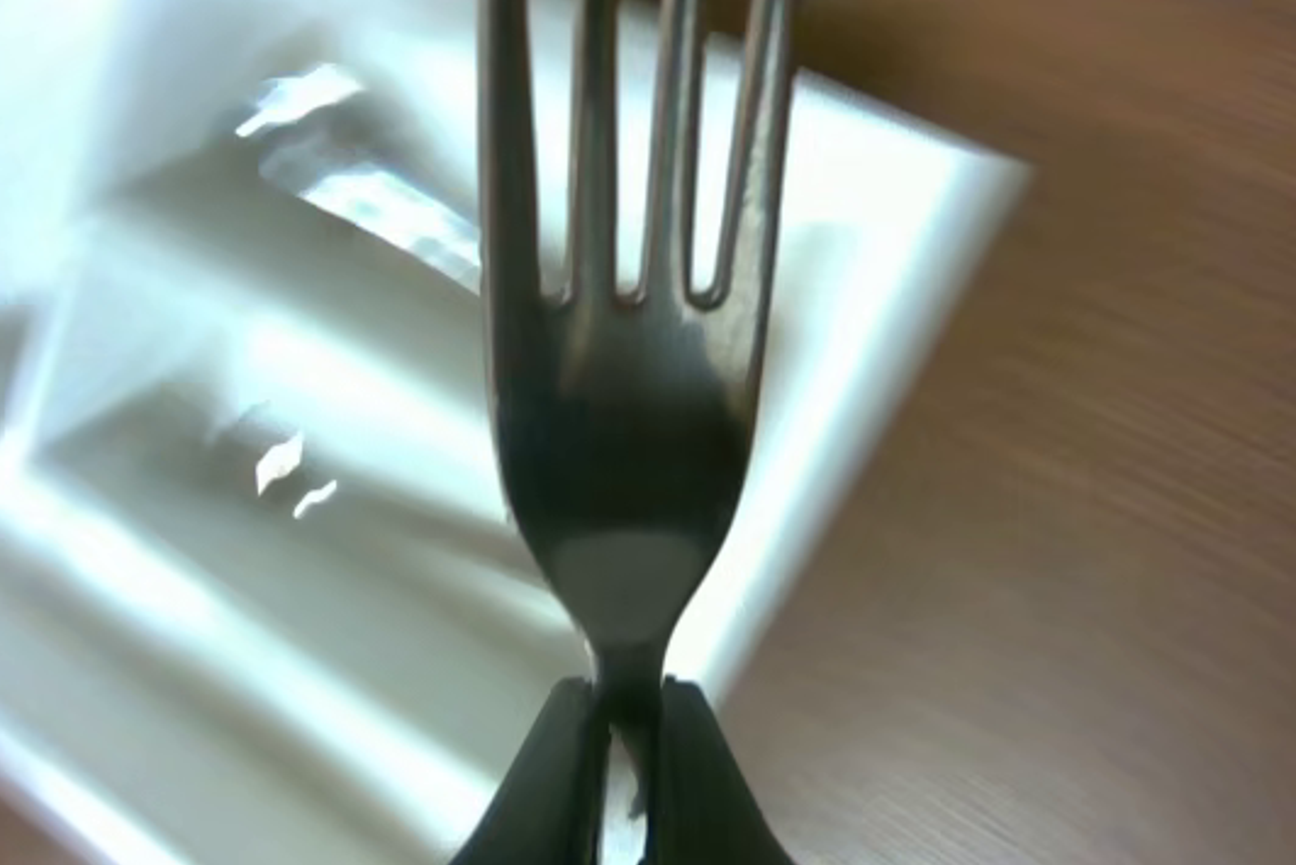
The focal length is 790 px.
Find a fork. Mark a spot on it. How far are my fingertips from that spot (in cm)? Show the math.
Where the fingertips would meet: pixel (619, 718), depth ~ 9.5 cm
Fork: pixel (624, 366), depth ~ 8.4 cm
Ahead = object depth - fingertip depth = 8.4 - 9.5 = -1.1 cm
Right of the fingertips ~ 0.1 cm
Down from the fingertips ~ -4.1 cm
Straight-line distance = sqrt(ahead**2 + right**2 + down**2) = sqrt((-1.1)**2 + 0.1**2 + (-4.1)**2) = 4.2 cm
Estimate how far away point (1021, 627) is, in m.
0.240
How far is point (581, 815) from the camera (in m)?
0.070
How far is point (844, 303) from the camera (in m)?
0.235
